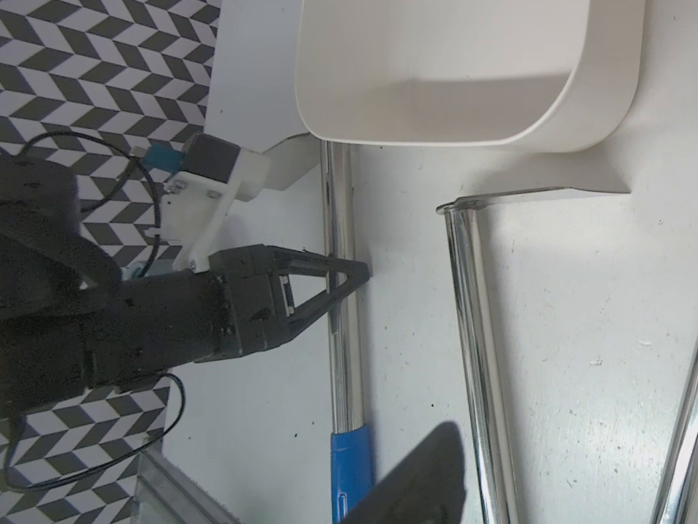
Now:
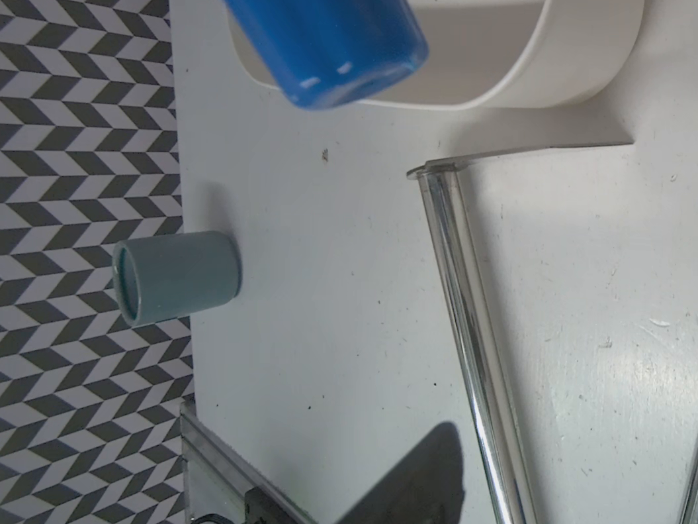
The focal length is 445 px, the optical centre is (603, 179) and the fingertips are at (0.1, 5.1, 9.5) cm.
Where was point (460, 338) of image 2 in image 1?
[467, 356]
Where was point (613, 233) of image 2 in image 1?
[609, 266]
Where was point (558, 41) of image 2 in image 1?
[575, 101]
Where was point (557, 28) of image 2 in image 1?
[576, 91]
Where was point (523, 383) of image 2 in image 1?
[518, 400]
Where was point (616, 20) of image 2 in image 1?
[616, 93]
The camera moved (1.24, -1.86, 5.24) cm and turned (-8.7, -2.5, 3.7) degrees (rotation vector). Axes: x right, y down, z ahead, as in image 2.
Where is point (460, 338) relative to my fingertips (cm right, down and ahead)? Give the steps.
Same point in image 1: (467, 356)
Lens distortion: small
With the camera's turn undone = (467, 356) rotated by (8.7, 2.5, -3.7) degrees = (503, 287)
Disparity in y = 287 - 338 = -51 px
Pixels from centre = 287 - 179 = 108 px
Depth = (focal length * move down - pixels from centre * move ahead) / disparity = (445 * (-1.86) - 108 * 5.24) / (-51) = (-827.7 - 565.92) / (-51) = -1393.62 / (-51) = 27.3 cm
Right of the camera ~ -8.9 cm
Down from the camera ~ 9.1 cm
Offset = (right, down, depth) - fingertips = (-8.9, 9.1, 27.3) - (0.1, 5.1, 9.5) = (-9.0, 4.0, 17.8) cm
Would closing now pinch that exact spot? no
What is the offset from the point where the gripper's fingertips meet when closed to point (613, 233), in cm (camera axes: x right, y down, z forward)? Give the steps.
Same point in image 1: (609, 266)
Lens distortion: small, but non-square pixels can throw off triangulation
Estimated depth ~ 22.6 cm
Right of the camera ~ 0.5 cm
Down from the camera ~ 2.5 cm
Offset = (right, down, depth) - fingertips = (0.5, 2.5, 22.6) - (0.1, 5.1, 9.5) = (0.4, -2.6, 13.1) cm
Would closing now pinch that exact spot? no
